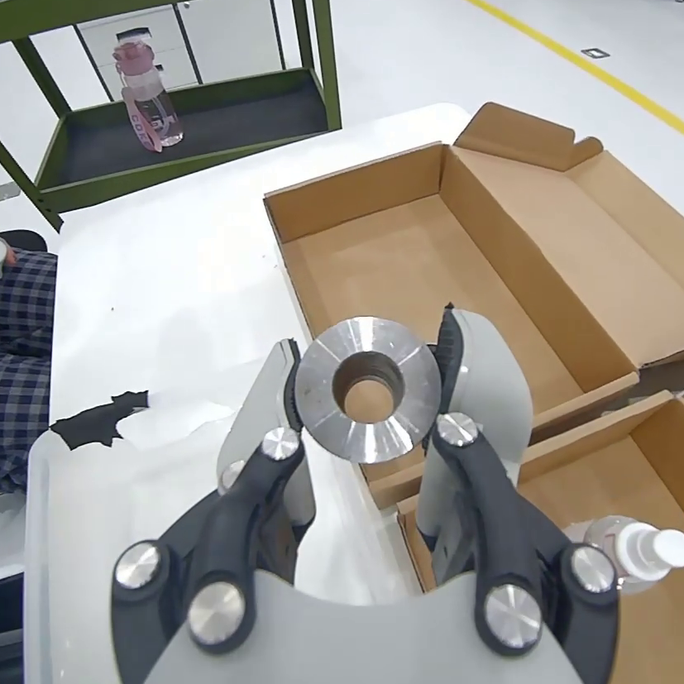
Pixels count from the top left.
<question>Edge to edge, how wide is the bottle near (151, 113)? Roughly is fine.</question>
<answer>The bottle near (151, 113) is approximately 3 inches in width.</answer>
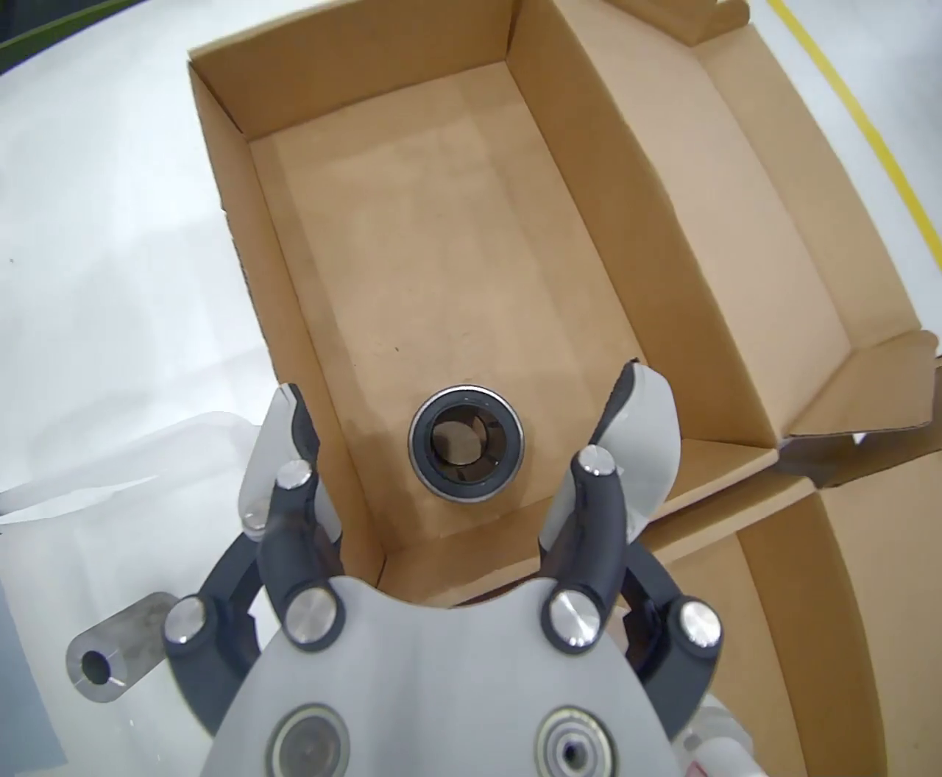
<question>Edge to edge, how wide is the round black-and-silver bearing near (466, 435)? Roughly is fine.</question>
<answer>The round black-and-silver bearing near (466, 435) is approximately 2 inches in width.</answer>
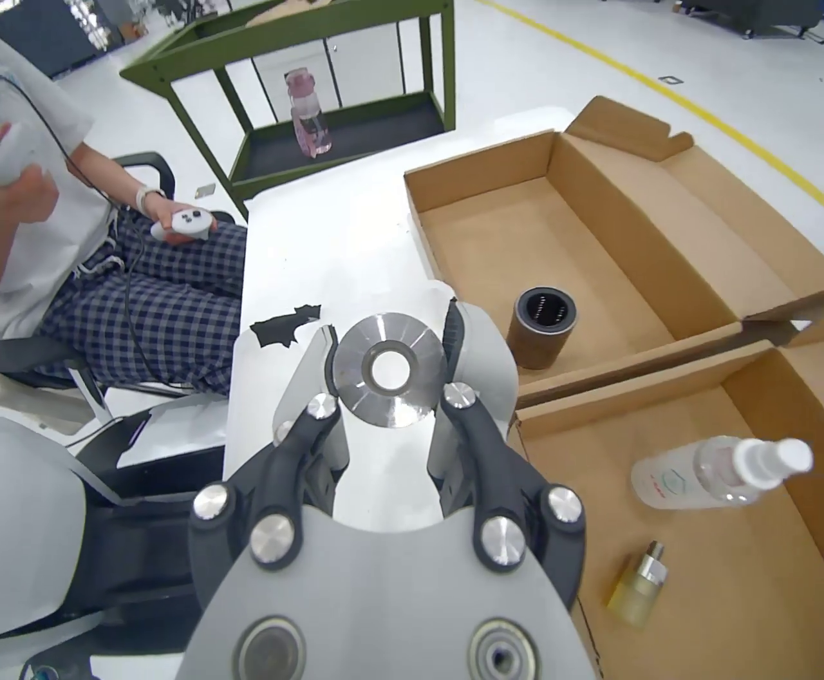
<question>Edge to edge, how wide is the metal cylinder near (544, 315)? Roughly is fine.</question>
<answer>The metal cylinder near (544, 315) is approximately 2 inches in width.</answer>
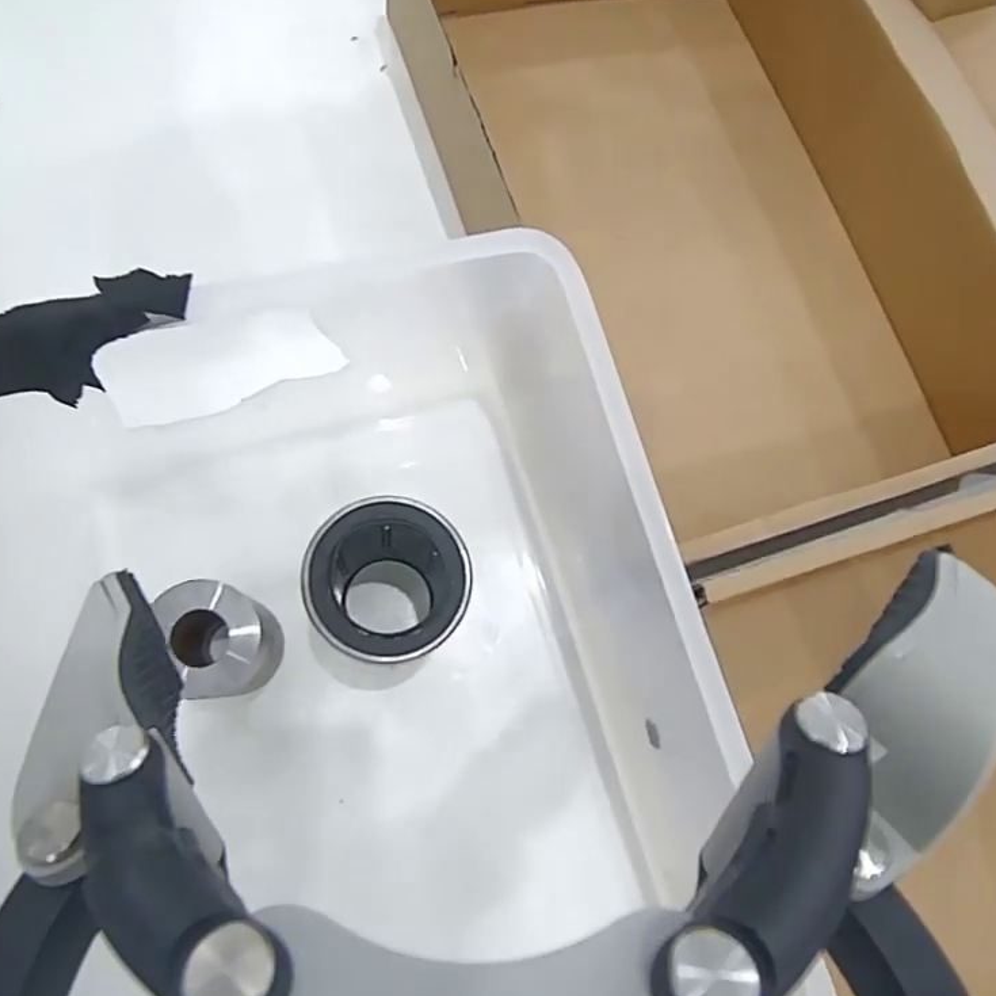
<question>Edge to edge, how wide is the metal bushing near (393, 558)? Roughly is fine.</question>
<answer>The metal bushing near (393, 558) is approximately 2 inches in width.</answer>
